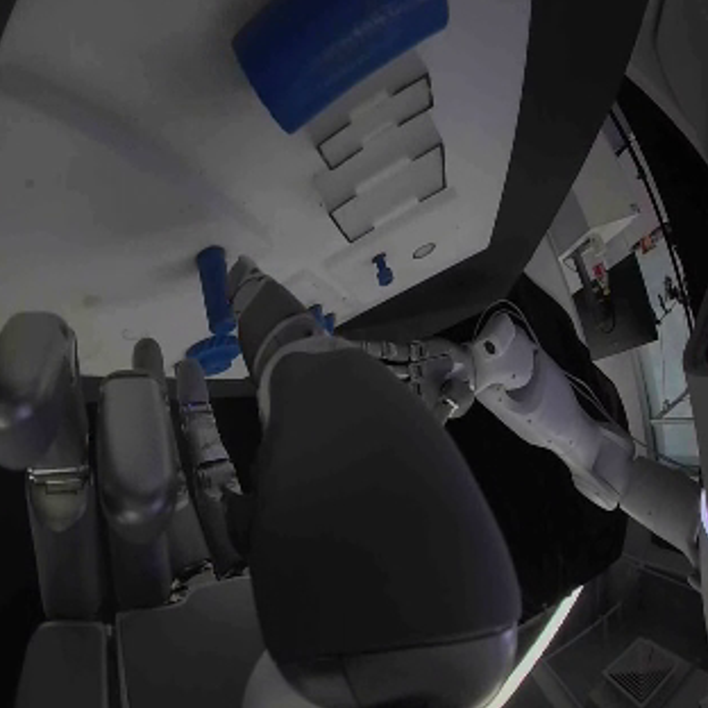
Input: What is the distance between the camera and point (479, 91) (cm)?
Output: 13.9 centimeters or so.
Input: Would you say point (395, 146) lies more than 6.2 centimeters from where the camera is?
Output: yes
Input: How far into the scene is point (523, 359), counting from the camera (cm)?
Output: It's roughly 44.5 centimeters from the lens.
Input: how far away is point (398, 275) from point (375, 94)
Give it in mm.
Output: Somewhere around 218 millimeters.
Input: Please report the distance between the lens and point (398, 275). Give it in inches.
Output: I'd estimate 12.8 inches.
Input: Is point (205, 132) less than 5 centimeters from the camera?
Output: no
